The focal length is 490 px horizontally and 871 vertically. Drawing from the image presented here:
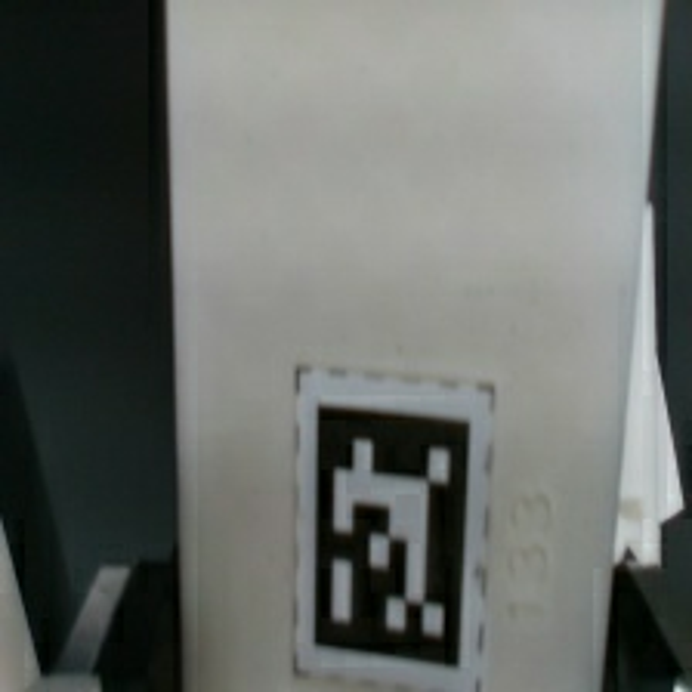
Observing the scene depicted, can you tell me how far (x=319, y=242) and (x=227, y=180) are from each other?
1.4 centimetres

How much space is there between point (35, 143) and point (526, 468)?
31.3cm

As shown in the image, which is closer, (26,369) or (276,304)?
(276,304)

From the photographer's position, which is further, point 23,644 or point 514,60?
point 23,644

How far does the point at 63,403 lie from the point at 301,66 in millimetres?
291

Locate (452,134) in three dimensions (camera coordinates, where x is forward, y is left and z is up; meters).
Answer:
(0.065, -0.014, 0.015)

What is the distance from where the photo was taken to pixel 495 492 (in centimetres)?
6.9

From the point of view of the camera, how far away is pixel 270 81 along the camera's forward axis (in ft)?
0.216

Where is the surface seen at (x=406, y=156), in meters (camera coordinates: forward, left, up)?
(0.066, -0.007, 0.014)

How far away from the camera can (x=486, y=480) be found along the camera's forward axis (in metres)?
0.069

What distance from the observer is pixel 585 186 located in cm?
6.4

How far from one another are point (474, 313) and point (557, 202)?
13 millimetres

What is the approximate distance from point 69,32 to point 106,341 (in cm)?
10.2

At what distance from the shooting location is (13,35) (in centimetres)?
28.4

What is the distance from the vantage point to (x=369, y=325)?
0.068 m

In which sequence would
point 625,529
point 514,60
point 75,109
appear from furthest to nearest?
point 75,109 → point 625,529 → point 514,60

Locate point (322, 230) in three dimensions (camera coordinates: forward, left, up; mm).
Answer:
(67, 4, 9)

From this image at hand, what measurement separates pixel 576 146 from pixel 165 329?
0.263 m

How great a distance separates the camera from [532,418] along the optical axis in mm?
68

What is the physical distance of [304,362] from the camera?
0.228ft

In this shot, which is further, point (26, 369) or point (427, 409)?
point (26, 369)

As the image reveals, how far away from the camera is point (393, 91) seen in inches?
2.56

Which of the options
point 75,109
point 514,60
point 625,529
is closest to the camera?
point 514,60
